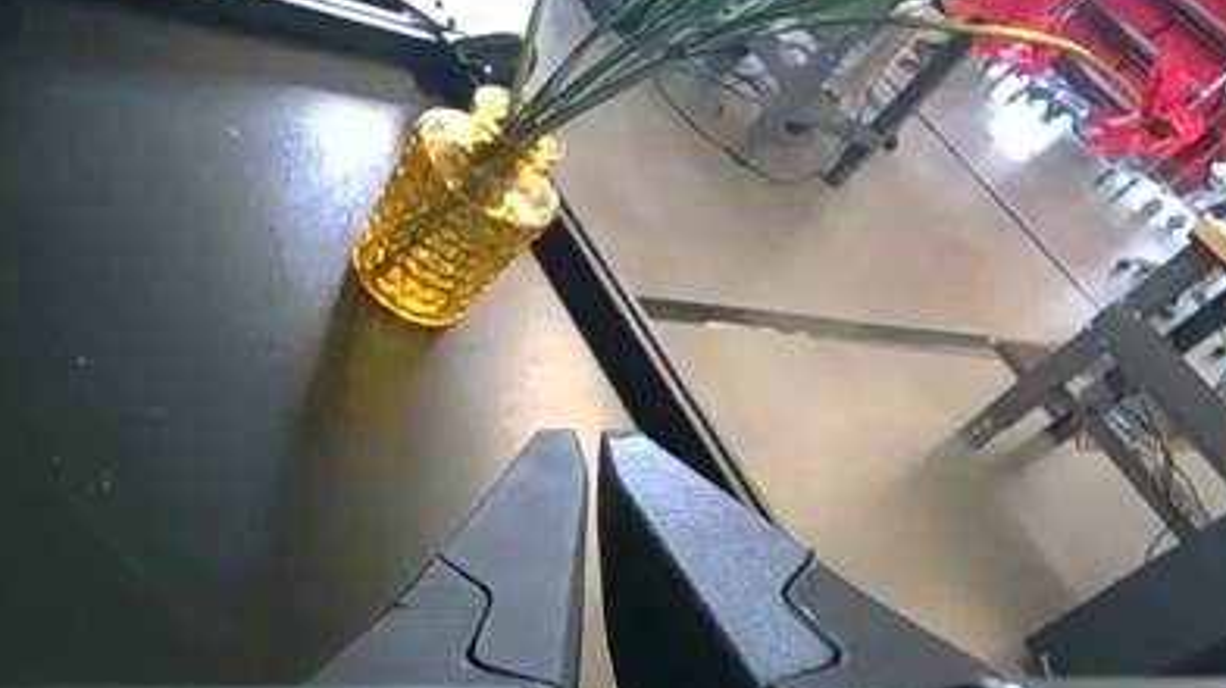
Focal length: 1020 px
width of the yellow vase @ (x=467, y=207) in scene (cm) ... 6.5
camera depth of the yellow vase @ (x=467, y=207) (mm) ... 432
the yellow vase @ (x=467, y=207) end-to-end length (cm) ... 9.2
